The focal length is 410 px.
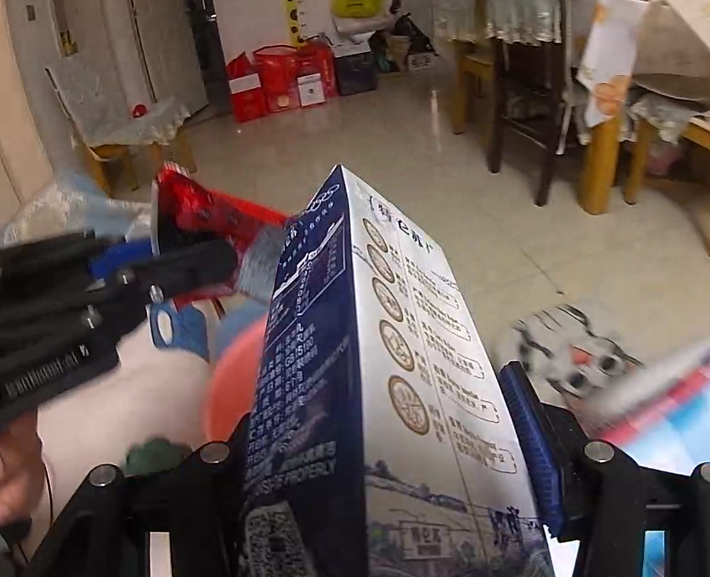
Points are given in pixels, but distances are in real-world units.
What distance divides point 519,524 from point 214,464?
6.9 centimetres

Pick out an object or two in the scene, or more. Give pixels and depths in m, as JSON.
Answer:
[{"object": "red wrapper", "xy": [202, 216], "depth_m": 0.146}]

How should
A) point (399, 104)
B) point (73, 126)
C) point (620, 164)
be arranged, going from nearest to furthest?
point (620, 164) → point (73, 126) → point (399, 104)

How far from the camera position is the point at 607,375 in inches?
20.08

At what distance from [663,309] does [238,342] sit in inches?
42.46

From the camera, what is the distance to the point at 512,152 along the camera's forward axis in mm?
1668

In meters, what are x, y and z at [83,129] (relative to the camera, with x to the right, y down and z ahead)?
(-1.354, -0.735, 1.542)

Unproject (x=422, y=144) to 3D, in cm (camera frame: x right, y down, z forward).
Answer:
(31.9, -69.7, 186.4)

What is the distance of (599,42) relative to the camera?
2.713 feet

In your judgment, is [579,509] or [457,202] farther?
[457,202]

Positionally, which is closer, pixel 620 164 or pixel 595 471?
pixel 595 471

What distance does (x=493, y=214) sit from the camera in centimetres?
133.3

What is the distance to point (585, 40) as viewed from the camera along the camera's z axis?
857 millimetres

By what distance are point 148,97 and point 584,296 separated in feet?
10.573

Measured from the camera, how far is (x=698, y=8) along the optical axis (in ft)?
1.795

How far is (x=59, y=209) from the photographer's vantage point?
654 mm

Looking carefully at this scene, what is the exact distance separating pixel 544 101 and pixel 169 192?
1311mm

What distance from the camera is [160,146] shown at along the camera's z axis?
5.514 feet
